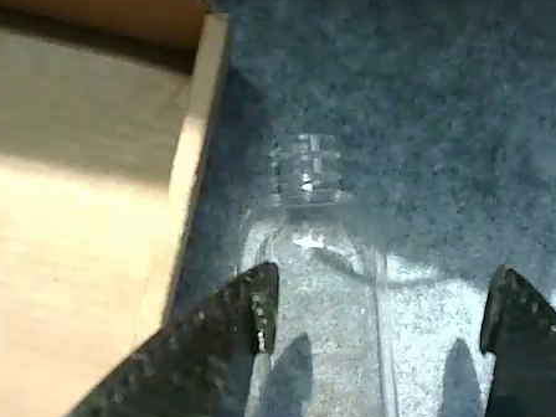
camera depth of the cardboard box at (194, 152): 132 millimetres
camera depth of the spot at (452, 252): 176 millimetres
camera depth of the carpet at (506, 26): 178 millimetres
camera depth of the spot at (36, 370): 171 millimetres
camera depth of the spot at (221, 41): 131 millimetres
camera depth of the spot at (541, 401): 86 millimetres
